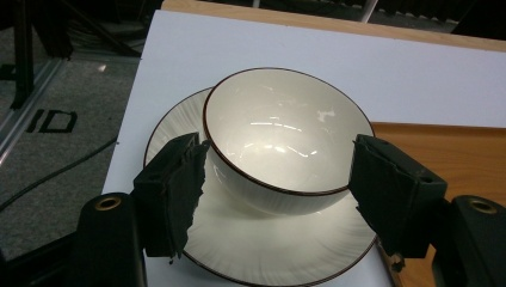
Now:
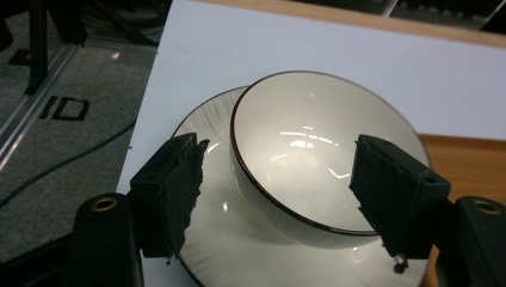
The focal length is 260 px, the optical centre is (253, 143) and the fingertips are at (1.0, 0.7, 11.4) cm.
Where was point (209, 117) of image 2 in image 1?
[189, 114]
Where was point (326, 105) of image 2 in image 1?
[288, 96]
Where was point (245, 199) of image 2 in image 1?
[226, 186]
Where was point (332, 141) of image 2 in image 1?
[295, 128]
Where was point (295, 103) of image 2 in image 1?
[261, 96]
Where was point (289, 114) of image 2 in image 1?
[256, 105]
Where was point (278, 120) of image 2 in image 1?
[246, 112]
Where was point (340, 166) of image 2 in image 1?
[305, 148]
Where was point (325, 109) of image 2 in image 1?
[287, 99]
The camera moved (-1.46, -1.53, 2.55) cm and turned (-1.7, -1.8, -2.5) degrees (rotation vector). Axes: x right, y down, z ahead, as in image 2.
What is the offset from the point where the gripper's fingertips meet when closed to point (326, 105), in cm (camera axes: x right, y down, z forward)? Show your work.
Same point in image 1: (288, 96)
Lens distortion: small
Corrected for the turn = (288, 96) rotated by (1.7, 1.8, 2.5) degrees = (299, 90)
Parallax in x = 299 − 326 = -27 px
Pixels from centre = 299 − 253 = 46 px
Depth = (focal length × move right − pixels from centre × move ahead) ÷ parallax = (260 × (-1.46) − 46 × 2.55) ÷ (-27) = (-379.6 − 117.3) ÷ (-27) = -496.9 ÷ (-27) = 18.4 cm
Right of the camera = (x − centre x) × depth ÷ focal length = (326 − 253) × 18.4 ÷ 260 = 5.2 cm
Down from the camera = (y − centre y) × depth ÷ focal length = (105 − 143) × 18.4 ÷ 260 = -2.7 cm
From the fingertips = (right, down, depth) − fingertips = (5.2, -2.7, 18.4) − (1.0, 0.7, 11.4) = (4.2, -3.4, 7.0) cm
Is that point where the fingertips would close? no
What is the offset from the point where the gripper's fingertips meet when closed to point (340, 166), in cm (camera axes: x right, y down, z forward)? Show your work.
Same point in image 1: (305, 148)
Lens distortion: small
Corrected for the turn = (305, 148) rotated by (1.7, 1.8, 2.5) degrees = (313, 143)
Parallax in x = 313 − 340 = -27 px
Pixels from centre = 313 − 253 = 60 px
Depth = (focal length × move right − pixels from centre × move ahead) ÷ parallax = (260 × (-1.46) − 60 × 2.55) ÷ (-27) = (-379.6 − 153) ÷ (-27) = -532.6 ÷ (-27) = 19.7 cm
Right of the camera = (x − centre x) × depth ÷ focal length = (340 − 253) × 19.7 ÷ 260 = 6.6 cm
Down from the camera = (y − centre y) × depth ÷ focal length = (166 − 143) × 19.7 ÷ 260 = 1.7 cm
From the fingertips = (right, down, depth) − fingertips = (6.6, 1.7, 19.7) − (1.0, 0.7, 11.4) = (5.6, 1.0, 8.3) cm
Is that point where the fingertips would close? no
